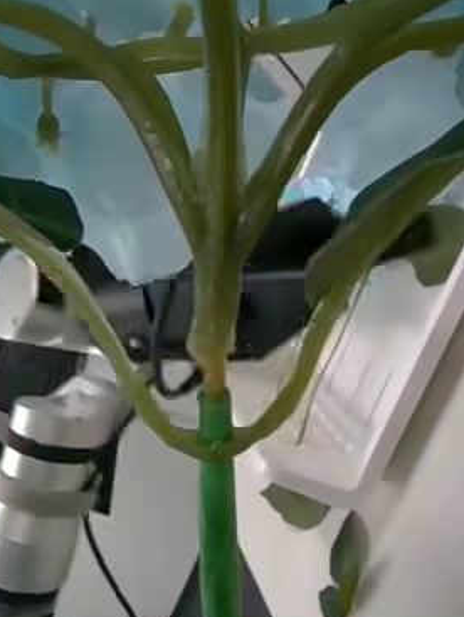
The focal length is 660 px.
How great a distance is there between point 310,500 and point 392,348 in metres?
0.20

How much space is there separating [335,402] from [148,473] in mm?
2070

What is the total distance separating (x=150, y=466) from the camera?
2.69m

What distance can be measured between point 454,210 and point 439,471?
252 millimetres

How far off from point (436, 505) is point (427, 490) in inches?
0.71

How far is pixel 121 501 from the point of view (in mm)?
2699

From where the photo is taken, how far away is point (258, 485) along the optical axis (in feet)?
2.93

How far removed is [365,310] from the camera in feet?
2.52

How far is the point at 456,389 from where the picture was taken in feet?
1.94

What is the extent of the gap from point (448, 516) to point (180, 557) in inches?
98.74

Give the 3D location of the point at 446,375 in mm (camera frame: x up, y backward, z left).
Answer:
(-62, -611, -197)

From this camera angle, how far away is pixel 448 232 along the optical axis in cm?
65.2

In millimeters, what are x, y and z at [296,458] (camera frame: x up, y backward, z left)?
(-149, -656, -64)

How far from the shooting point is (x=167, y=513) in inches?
109.13

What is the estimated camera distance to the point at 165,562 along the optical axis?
2.84 meters

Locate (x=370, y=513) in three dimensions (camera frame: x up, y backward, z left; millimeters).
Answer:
(-201, -646, -136)

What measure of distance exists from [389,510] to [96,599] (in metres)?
2.54

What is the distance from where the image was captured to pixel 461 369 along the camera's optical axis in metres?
0.59
